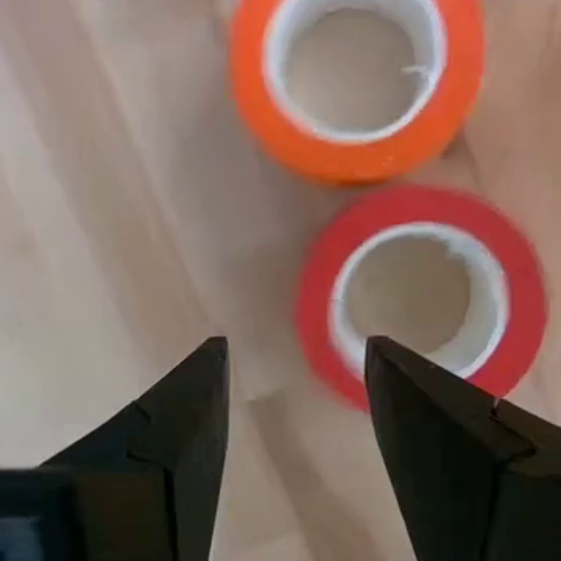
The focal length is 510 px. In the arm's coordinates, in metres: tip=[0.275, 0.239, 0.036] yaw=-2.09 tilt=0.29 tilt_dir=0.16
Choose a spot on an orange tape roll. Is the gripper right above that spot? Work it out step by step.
Orange tape roll: at (357, 78)
Where the gripper would land: (318, 341)
Error right in the picture ≈ 0.008 m
Error up in the picture ≈ 0.069 m
Picture right, in the arm's axes = (cos(yaw), sin(yaw)) = (cos(-2.09), sin(-2.09)) = (-0.496, -0.868)
Picture up, in the arm's axes = (-sin(yaw), cos(yaw)) = (0.868, -0.496)
Move = error right × picture right + error up × picture up = 0.008 × (-0.496, -0.868) + 0.069 × (0.868, -0.496) = (0.056, -0.041) m
New position = tip + move = (0.275, 0.239) + (0.056, -0.041) = (0.331, 0.198) m
Distance to move = √(0.056² + (-0.041)²) = 0.069 m
Lined up (within 0.02 m)? 0.069 ≥ 0.02, so no
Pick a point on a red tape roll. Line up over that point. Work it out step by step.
Red tape roll: at (419, 296)
Where the gripper would land: (318, 341)
Error right in the picture ≈ 0.026 m
Error up in the picture ≈ 0.008 m
Picture right, in the arm's axes = (cos(yaw), sin(yaw)) = (cos(-2.09), sin(-2.09)) = (-0.496, -0.868)
Picture up, in the arm's axes = (-sin(yaw), cos(yaw)) = (0.868, -0.496)
Move = error right × picture right + error up × picture up = 0.026 × (-0.496, -0.868) + 0.008 × (0.868, -0.496) = (-0.006, -0.027) m
New position = tip + move = (0.275, 0.239) + (-0.006, -0.027) = (0.269, 0.212) m
Distance to move = √((-0.006)² + (-0.027)²) = 0.028 m
Already lined up (within 0.02 m)? 0.028 ≥ 0.02, so no
